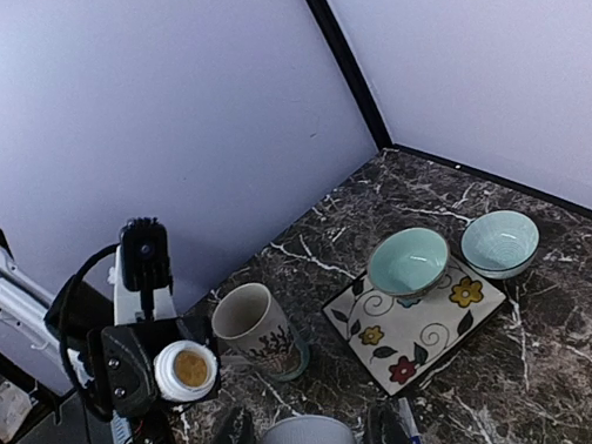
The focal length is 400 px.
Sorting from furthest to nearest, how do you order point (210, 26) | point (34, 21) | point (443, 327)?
1. point (210, 26)
2. point (34, 21)
3. point (443, 327)

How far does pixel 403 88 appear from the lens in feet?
2.519

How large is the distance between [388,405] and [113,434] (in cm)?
51.5

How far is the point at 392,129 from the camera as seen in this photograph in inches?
36.02

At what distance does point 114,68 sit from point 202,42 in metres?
0.175

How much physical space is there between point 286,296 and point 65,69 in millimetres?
575

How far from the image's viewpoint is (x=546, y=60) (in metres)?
0.438

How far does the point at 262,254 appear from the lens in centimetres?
84.0

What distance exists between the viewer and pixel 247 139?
2.675ft

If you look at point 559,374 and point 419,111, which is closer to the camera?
point 559,374

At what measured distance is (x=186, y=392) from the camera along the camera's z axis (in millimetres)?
195

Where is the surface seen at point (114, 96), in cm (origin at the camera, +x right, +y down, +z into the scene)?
(-33.4, -22.8, 66.4)

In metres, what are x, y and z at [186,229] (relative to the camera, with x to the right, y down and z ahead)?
(-0.227, 0.016, 0.815)

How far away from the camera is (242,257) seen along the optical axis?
89.8 cm

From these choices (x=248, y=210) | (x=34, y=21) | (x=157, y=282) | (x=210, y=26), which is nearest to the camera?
(x=157, y=282)

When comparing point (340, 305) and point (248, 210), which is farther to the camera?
point (248, 210)

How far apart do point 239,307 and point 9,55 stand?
0.593 meters

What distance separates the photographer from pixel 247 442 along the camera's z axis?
84mm

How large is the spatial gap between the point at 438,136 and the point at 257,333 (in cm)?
54.4

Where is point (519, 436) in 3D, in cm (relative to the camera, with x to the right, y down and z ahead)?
(24.5, 23.8, 35.4)

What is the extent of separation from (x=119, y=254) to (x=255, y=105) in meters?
0.580

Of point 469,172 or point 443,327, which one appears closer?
point 443,327

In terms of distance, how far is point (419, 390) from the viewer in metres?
0.461
